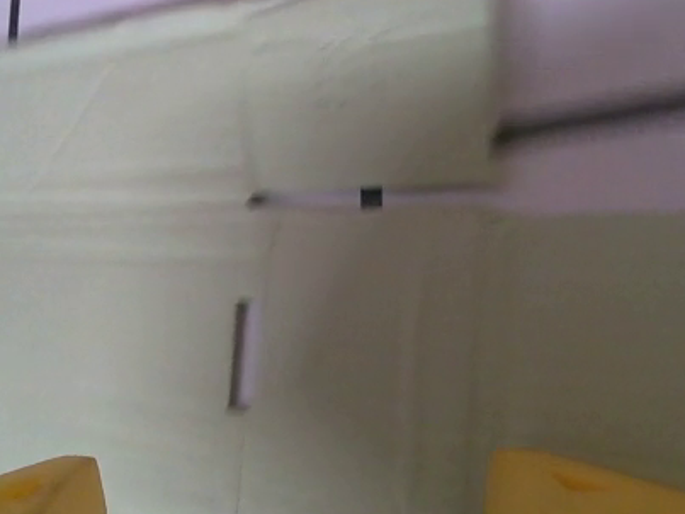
<question>Depth of pixel <396, 458> from the viewer?
A) 21.2cm
B) 10.8cm
C) 41.7cm
D) 81.9cm</question>
<answer>B</answer>
<question>Of pixel <345, 513> and pixel <561, 460>, which has the smaller depth?
A) pixel <561, 460>
B) pixel <345, 513></question>
<answer>A</answer>
<question>Would you say pixel <271, 434> sits under 24cm away from the camera?
A) No
B) Yes</question>
<answer>B</answer>
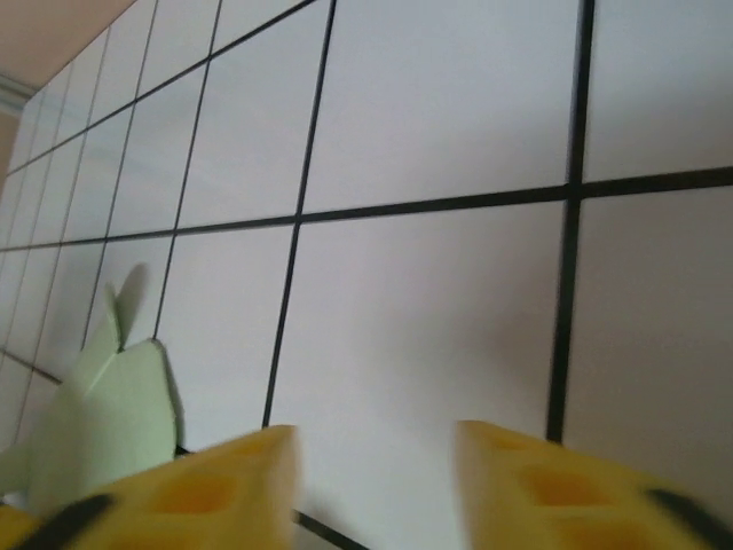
<question>Depth of pixel <454, 157> from the viewer?
A) 13.1cm
B) 6.1cm
C) 28.2cm</question>
<answer>A</answer>
<question>Of pixel <124, 387> and pixel <450, 517>, which has the smaller depth?
A) pixel <124, 387>
B) pixel <450, 517></question>
<answer>B</answer>
<question>Would you say pixel <439, 454> sits under 7cm away from the camera?
A) Yes
B) No</question>
<answer>B</answer>
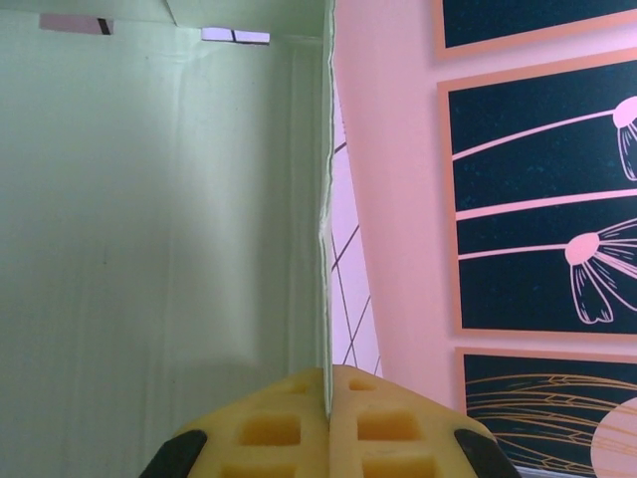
<question>Depth of pixel <454, 340> from the viewer?
A) 94.0cm
B) 54.5cm
C) 31.6cm</question>
<answer>B</answer>
<question>Of pixel <611, 52> and pixel <79, 338>, which has the smaller depth?
A) pixel <79, 338>
B) pixel <611, 52></question>
<answer>A</answer>
<question>Would you say pixel <362, 103> sits under 30cm away from the camera?
A) No
B) Yes</question>
<answer>A</answer>
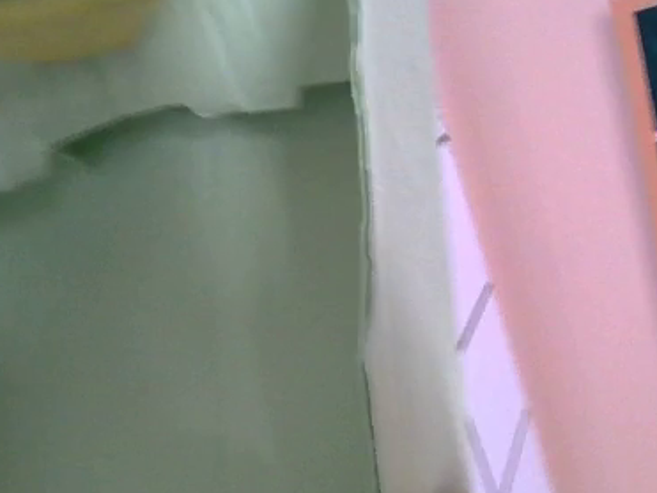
<question>Depth of pixel <641, 405> from the viewer?
A) 47.6cm
B) 438.2cm
C) 99.7cm
D) 209.0cm</question>
<answer>A</answer>
<question>Of pixel <608, 36> and pixel <643, 344>, which has the smaller depth?
A) pixel <608, 36>
B) pixel <643, 344></question>
<answer>A</answer>
<question>Would you say pixel <528, 36> sits under 65cm away from the camera?
A) Yes
B) No</question>
<answer>A</answer>
